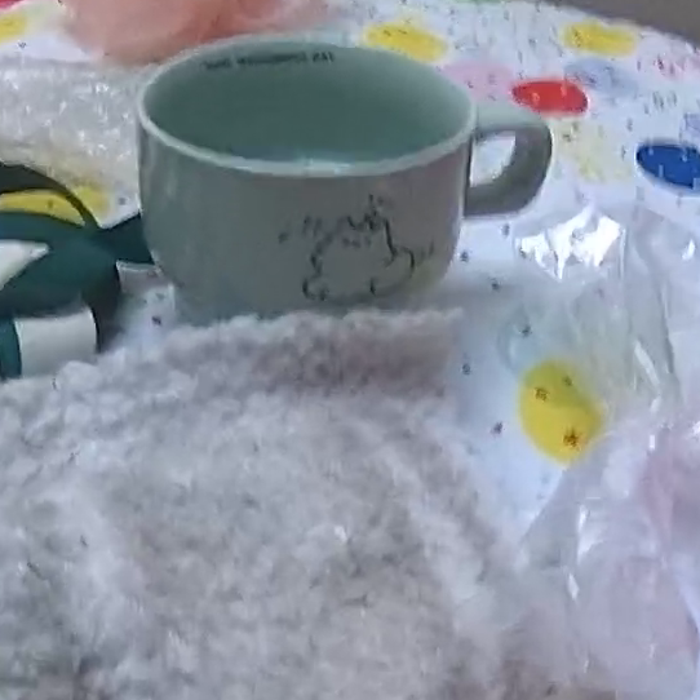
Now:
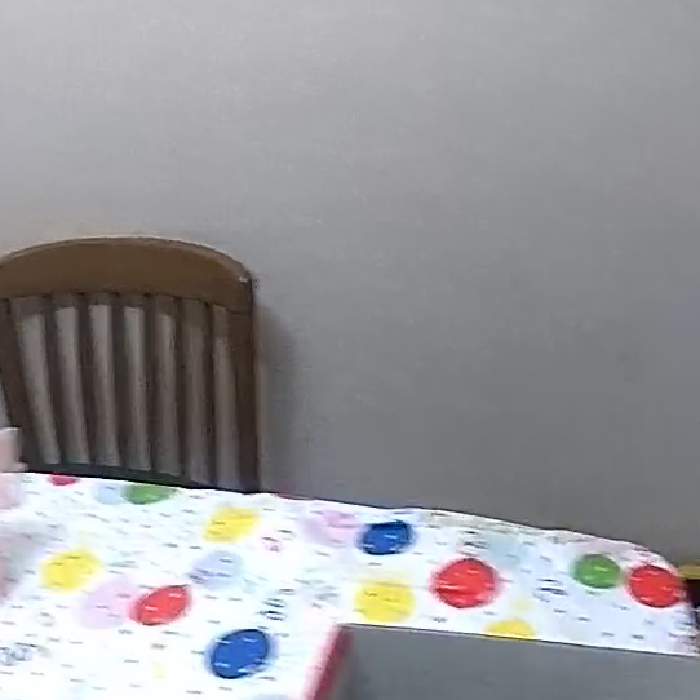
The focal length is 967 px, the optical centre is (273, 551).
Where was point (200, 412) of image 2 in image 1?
hidden
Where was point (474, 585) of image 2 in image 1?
out of view
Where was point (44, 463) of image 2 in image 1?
hidden
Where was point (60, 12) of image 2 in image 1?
out of view
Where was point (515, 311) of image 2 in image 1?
out of view
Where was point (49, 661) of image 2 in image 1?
hidden
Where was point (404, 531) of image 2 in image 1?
out of view
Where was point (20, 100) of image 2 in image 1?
out of view
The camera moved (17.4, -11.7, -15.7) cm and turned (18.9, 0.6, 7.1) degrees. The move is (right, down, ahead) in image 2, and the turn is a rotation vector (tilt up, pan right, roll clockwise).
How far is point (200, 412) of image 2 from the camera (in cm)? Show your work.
Match in image 1: hidden, so can't triangulate
Estimated depth ≈ 136.0 cm
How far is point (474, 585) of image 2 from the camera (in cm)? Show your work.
Match in image 1: out of view, so can't triangulate
Estimated depth ≈ 59.7 cm
